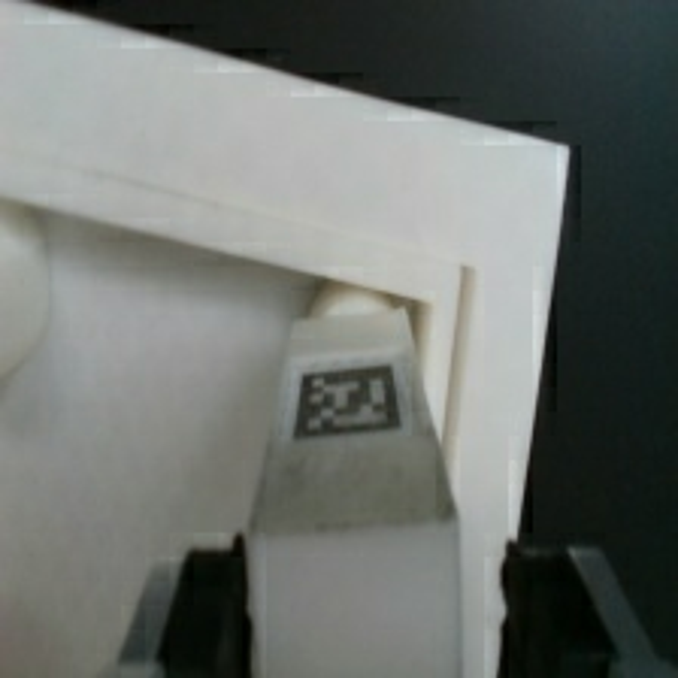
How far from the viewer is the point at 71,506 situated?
0.551ft

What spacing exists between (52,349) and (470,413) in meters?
0.135

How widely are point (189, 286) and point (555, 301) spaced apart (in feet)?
0.393

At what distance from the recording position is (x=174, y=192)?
0.414 ft

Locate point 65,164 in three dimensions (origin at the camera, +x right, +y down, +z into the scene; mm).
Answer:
(-73, -25, 126)

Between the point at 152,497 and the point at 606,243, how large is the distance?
0.159m

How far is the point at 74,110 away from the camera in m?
0.124

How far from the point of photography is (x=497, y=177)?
0.411ft

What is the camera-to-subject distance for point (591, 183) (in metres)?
0.152

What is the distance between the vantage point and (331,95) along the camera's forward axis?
12.1cm

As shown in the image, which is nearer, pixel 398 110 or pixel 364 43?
pixel 398 110

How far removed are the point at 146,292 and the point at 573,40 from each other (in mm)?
141

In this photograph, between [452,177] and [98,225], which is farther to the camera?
[98,225]

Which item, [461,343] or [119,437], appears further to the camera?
[119,437]

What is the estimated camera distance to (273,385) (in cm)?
16.1

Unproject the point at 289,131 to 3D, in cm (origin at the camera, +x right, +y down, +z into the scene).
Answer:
(-1.4, -2.9, 12.3)

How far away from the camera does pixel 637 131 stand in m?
0.150

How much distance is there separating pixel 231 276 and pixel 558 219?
0.098 meters

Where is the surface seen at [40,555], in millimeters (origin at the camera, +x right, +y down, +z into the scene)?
(-108, 44, 171)

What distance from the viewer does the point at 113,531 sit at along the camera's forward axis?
0.555 ft

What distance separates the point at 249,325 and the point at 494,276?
0.255 ft
